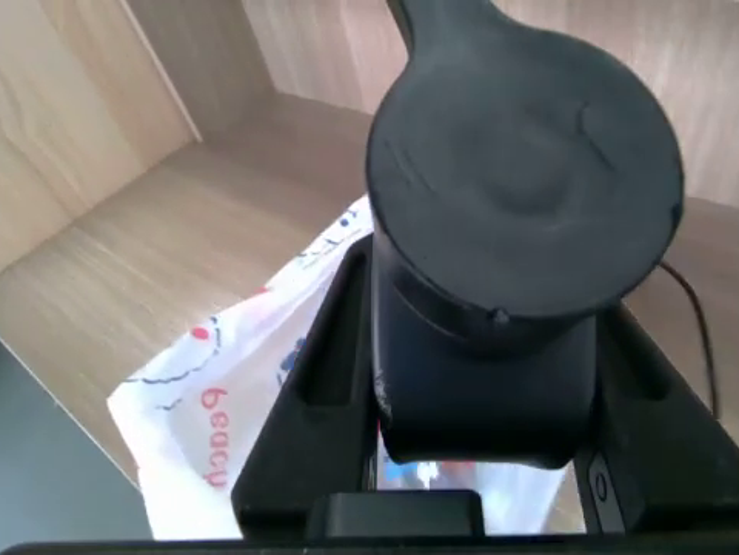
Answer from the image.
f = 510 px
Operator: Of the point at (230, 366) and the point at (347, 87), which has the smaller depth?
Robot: The point at (230, 366)
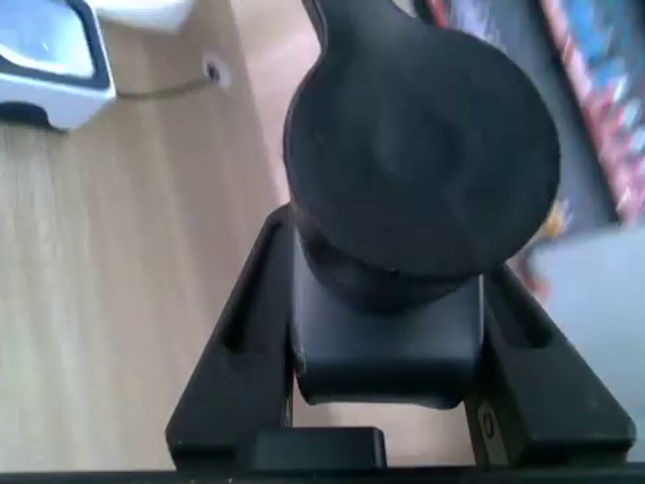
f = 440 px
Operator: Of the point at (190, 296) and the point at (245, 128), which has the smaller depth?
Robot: The point at (190, 296)
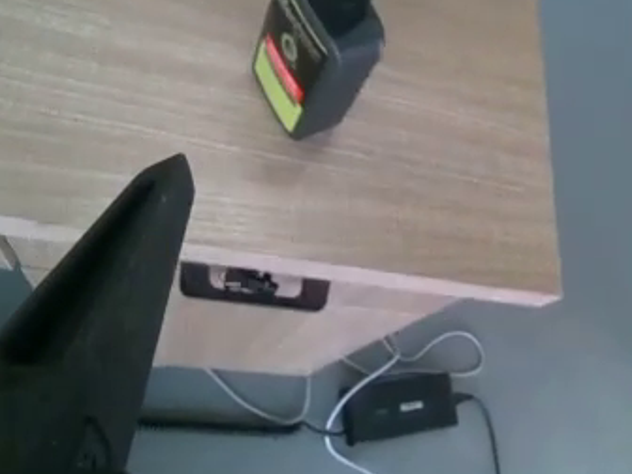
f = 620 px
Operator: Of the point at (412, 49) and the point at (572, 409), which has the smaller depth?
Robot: The point at (412, 49)
